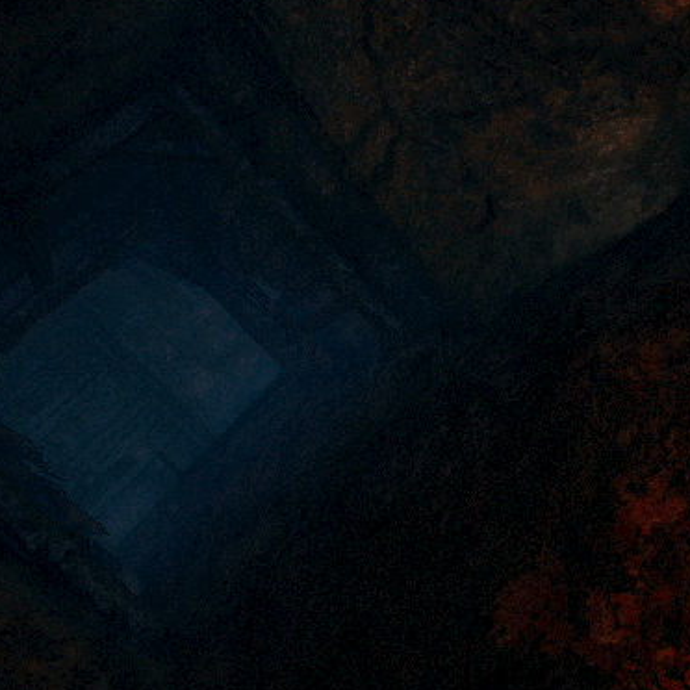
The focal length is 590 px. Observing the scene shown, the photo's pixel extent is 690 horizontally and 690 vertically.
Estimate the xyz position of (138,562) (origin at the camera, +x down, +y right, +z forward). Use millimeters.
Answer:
(3626, -3458, 10024)

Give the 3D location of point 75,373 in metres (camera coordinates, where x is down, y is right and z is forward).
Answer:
(0.63, -6.06, 13.34)

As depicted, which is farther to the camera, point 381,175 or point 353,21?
point 381,175

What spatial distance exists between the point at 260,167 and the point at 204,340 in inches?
331

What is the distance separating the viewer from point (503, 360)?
4.81 metres

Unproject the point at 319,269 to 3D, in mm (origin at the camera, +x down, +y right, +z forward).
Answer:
(-916, -305, 7144)

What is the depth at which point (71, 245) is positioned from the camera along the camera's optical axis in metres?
9.80

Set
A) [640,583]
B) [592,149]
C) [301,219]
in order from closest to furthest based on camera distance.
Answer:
[640,583], [592,149], [301,219]

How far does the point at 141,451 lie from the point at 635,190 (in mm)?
12207

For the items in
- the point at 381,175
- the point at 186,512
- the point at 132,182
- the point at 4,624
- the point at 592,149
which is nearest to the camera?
the point at 4,624

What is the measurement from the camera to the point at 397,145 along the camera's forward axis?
18.5 feet

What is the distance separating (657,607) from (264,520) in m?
4.73

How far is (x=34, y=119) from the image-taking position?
586cm

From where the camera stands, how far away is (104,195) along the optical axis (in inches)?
329

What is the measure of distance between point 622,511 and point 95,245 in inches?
320

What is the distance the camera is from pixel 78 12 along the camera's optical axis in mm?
4957

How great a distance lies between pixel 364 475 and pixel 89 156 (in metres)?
4.62

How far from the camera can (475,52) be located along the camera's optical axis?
4660 mm

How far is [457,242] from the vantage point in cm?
576

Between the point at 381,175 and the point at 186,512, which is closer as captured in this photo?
the point at 381,175

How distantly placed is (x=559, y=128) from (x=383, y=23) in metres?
1.68

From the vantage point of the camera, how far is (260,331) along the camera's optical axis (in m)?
11.0
